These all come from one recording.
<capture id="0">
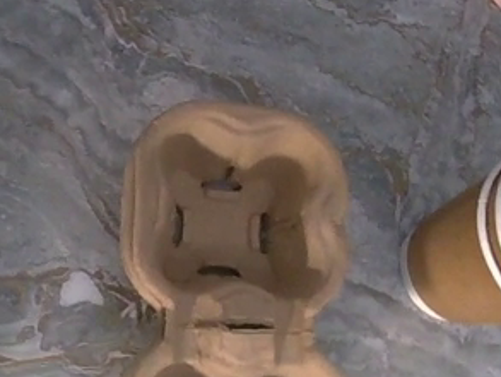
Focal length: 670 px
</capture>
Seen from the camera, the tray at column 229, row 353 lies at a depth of 29.0 cm.
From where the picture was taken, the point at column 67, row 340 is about 32.3 cm away.
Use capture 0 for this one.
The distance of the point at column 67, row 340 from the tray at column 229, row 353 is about 8.8 cm.
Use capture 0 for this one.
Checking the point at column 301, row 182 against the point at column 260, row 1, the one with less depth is the point at column 301, row 182.
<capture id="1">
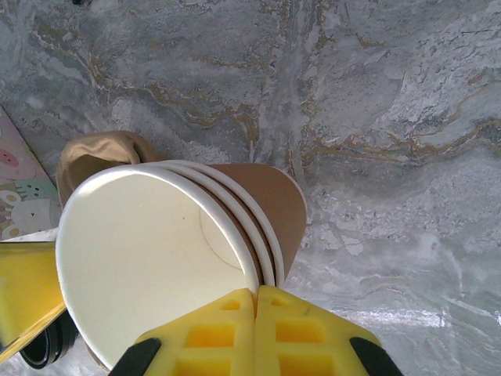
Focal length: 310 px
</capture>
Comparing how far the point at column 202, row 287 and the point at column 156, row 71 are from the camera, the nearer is the point at column 202, row 287.
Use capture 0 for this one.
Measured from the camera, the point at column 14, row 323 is 31.7 cm away.
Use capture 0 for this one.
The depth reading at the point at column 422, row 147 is 42.6 cm.
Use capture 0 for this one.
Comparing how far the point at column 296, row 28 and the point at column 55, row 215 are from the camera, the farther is the point at column 296, row 28.
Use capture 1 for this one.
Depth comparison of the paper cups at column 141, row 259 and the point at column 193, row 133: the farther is the point at column 193, row 133.
